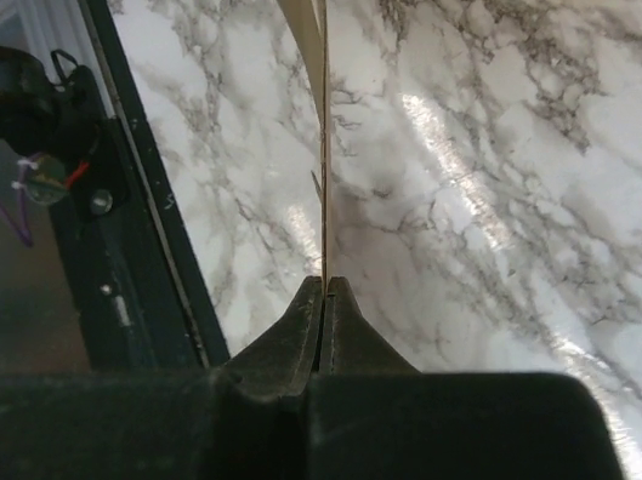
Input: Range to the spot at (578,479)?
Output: 1.1 in
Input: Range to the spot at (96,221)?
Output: 22.1 in
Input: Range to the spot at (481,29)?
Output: 17.2 in
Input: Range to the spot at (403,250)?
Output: 17.1 in
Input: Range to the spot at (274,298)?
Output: 18.7 in
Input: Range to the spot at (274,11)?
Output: 20.6 in
